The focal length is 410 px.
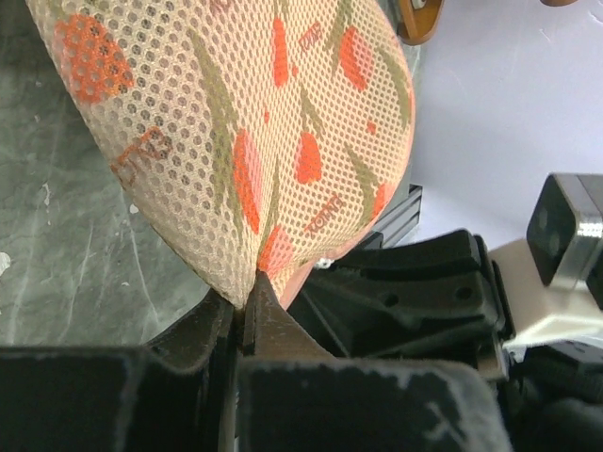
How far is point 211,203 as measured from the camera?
0.101 metres

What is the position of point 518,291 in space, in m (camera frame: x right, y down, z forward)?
(0.101, 0.031, 0.199)

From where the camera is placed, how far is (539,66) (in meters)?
0.588

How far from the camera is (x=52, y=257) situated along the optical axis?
191mm

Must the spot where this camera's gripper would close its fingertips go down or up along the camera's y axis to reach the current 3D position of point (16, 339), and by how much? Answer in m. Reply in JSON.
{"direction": "down", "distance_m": 0.037}

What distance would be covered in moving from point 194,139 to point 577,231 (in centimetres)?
15.6

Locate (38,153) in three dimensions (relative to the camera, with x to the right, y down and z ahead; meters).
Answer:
(-0.121, -0.033, 0.175)

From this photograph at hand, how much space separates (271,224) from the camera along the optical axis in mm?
139

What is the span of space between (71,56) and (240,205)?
54 millimetres

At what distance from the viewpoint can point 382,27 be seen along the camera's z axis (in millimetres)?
188

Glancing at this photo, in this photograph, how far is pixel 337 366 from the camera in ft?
0.111

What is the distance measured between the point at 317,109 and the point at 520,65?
55.7 cm

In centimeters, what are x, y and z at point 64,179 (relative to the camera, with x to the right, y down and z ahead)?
(-11.6, -2.3, 18.9)

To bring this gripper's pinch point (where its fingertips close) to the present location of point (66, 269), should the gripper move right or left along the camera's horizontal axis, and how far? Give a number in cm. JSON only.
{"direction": "left", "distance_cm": 10.1}

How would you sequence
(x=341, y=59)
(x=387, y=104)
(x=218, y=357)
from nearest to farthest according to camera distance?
(x=218, y=357), (x=341, y=59), (x=387, y=104)

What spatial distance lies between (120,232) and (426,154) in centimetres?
59.1

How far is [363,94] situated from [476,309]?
0.107 m

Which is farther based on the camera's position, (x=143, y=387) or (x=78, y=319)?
(x=78, y=319)

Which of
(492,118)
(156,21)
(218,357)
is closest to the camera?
(218,357)

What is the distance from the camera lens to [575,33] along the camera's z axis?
1.830 ft

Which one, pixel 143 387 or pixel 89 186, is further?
pixel 89 186

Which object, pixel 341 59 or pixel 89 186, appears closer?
pixel 341 59

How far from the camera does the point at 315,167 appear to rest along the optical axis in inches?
6.49

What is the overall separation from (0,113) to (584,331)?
267mm

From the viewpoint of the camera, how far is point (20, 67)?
162 millimetres

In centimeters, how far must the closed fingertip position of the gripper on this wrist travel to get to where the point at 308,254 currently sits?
3.3

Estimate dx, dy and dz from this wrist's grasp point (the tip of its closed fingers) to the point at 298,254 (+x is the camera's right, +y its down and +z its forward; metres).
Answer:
(0.018, -0.007, 0.016)
